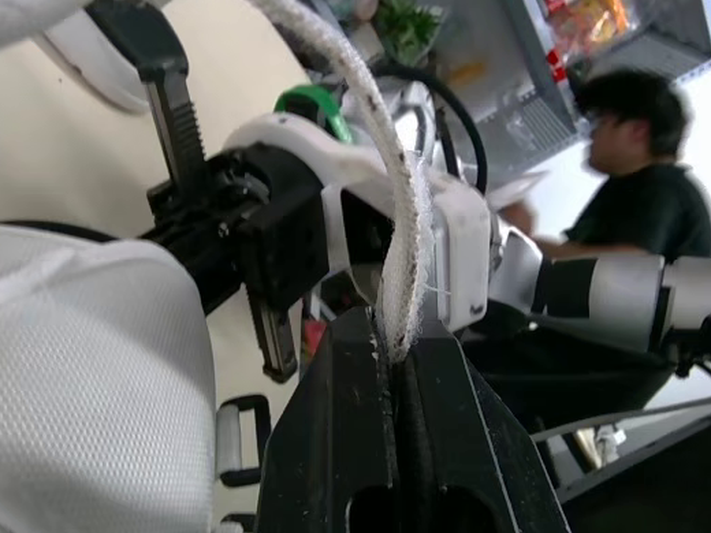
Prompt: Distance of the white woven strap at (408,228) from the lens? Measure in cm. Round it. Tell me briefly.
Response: In this image, the depth of the white woven strap at (408,228) is roughly 8 cm.

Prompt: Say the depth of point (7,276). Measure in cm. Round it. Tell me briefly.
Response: Measured from the camera, point (7,276) is 10 cm away.

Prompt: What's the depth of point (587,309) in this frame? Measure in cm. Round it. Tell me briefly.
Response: In camera coordinates, point (587,309) has a depth of 35 cm.

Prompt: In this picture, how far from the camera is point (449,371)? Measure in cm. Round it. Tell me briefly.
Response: Point (449,371) lies at roughly 7 cm from the camera.

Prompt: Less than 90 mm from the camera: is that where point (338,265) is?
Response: no

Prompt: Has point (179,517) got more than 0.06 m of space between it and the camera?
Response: yes

